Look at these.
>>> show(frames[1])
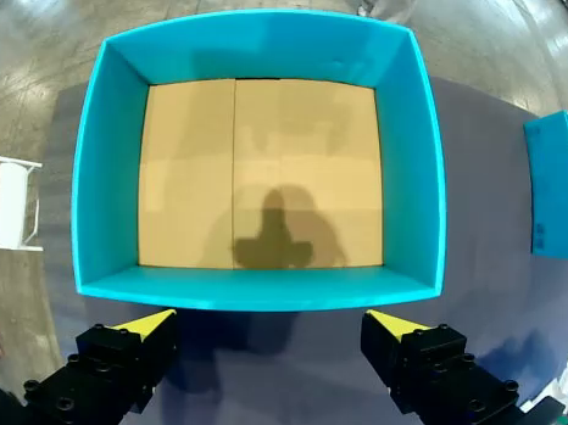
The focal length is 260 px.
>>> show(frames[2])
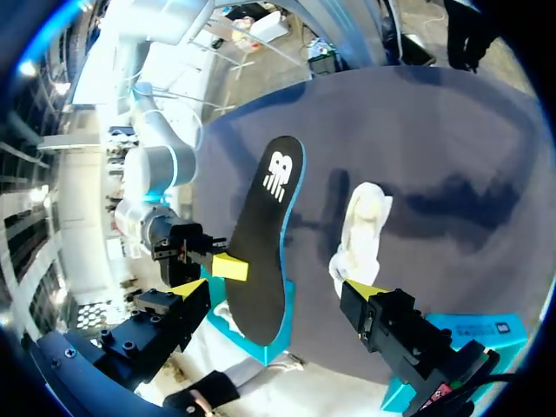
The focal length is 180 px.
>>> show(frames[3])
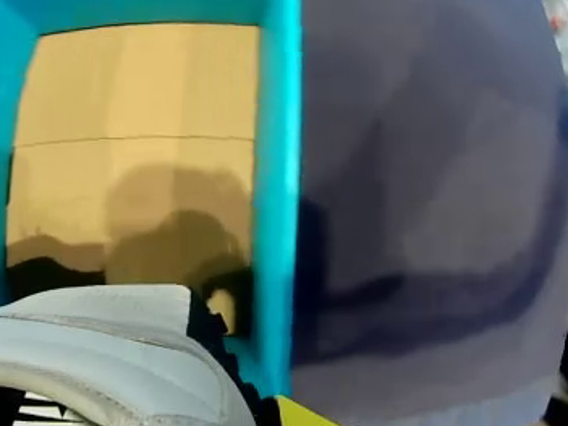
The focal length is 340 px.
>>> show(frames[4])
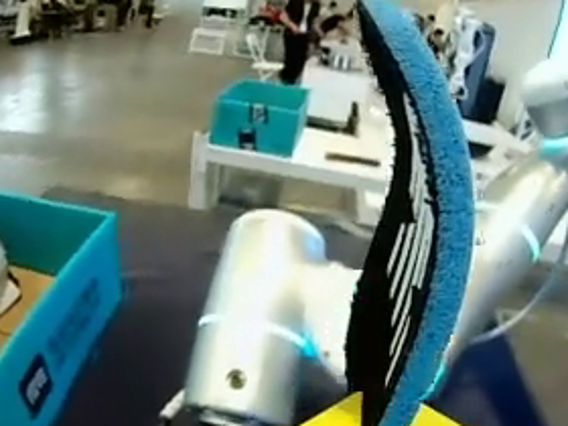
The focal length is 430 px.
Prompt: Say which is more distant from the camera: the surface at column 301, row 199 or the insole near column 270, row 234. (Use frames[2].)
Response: surface at column 301, row 199

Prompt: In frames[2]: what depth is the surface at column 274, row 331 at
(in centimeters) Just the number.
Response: 17.5

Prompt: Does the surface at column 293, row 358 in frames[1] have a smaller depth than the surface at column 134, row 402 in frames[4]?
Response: Yep.

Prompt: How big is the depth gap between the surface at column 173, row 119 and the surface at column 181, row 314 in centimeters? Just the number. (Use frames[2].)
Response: 265.4

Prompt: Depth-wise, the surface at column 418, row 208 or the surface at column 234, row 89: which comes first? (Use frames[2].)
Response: surface at column 418, row 208

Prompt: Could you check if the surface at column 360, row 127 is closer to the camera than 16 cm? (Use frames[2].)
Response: Nope.

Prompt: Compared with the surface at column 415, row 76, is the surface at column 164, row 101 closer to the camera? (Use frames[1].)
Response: Nope.

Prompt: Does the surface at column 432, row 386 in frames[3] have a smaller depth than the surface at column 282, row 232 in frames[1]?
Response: Nope.

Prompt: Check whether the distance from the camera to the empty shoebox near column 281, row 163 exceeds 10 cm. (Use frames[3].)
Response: Yep.

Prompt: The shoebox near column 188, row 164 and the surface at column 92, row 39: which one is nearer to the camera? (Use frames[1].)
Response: shoebox near column 188, row 164

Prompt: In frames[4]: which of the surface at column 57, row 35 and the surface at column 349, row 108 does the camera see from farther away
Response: surface at column 57, row 35

